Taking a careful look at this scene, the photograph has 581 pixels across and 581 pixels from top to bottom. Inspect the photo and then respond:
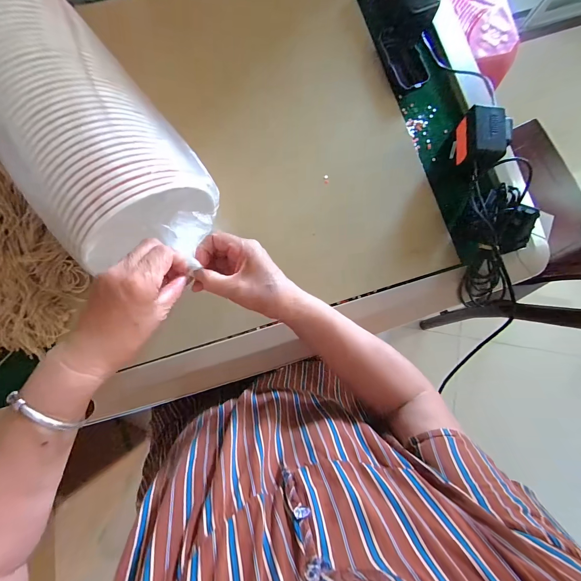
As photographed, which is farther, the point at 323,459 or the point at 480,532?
the point at 323,459

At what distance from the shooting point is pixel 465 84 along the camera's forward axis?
0.482 metres

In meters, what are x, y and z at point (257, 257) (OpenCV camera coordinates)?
(-0.035, -0.036, 0.310)

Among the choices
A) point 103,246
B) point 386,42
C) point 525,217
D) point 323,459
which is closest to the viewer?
point 323,459

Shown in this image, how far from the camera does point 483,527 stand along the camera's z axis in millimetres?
210

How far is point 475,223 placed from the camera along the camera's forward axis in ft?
1.422

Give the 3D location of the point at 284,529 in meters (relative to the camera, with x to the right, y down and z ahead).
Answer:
(-0.005, 0.181, 0.220)

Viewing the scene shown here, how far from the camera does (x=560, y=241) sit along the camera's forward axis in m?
0.976

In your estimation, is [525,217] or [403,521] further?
[525,217]

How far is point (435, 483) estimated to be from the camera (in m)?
0.248

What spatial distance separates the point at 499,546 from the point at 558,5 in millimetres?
2268

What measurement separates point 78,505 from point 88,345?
0.809 metres

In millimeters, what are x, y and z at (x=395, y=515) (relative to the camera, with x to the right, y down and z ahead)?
(81, 173, 223)

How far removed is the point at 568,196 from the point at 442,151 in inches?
29.43

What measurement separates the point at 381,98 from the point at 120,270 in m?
0.483

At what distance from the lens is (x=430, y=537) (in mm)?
206

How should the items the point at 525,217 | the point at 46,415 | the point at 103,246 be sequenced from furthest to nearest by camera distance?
the point at 525,217
the point at 103,246
the point at 46,415

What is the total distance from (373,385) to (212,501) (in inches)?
8.35

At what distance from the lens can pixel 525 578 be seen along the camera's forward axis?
18.1 cm

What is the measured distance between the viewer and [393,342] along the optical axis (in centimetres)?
123.4

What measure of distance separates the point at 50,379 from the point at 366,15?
0.679 metres

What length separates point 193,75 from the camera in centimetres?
53.5

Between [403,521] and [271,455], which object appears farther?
[271,455]
